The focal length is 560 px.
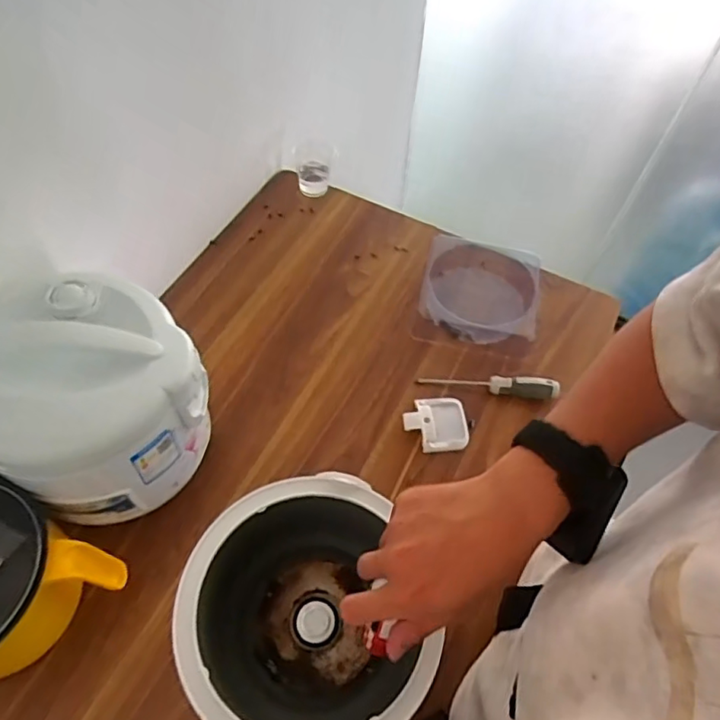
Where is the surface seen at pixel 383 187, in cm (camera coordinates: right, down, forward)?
(8.5, -63.0, 203.2)

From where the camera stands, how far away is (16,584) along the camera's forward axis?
0.554 m

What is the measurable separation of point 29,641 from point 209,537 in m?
0.259

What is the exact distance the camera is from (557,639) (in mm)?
309

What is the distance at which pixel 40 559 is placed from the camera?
498mm

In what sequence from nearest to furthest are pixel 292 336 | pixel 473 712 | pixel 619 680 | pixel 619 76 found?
pixel 619 680 → pixel 473 712 → pixel 292 336 → pixel 619 76

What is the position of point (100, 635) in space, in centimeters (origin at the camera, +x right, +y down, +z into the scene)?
(-26.8, 28.4, 57.2)

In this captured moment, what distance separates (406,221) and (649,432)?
0.637 metres

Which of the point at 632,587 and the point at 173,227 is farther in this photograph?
the point at 173,227

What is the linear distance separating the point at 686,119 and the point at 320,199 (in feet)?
2.820

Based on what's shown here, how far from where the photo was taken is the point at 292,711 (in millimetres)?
505

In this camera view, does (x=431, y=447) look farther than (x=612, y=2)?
No

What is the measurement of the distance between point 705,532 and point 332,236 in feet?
2.379

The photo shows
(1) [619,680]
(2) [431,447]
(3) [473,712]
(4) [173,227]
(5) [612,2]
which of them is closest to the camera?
(1) [619,680]

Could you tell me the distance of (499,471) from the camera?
0.367 metres

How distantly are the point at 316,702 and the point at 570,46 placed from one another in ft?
4.615

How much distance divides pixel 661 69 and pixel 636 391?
4.035 ft

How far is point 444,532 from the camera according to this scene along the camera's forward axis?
0.358m

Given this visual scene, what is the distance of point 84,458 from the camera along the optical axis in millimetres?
481

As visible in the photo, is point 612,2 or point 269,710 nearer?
point 269,710

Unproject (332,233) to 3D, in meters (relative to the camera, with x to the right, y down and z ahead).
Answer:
(-0.045, -0.207, 0.906)

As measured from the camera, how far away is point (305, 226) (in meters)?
0.931

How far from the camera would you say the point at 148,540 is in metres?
0.622
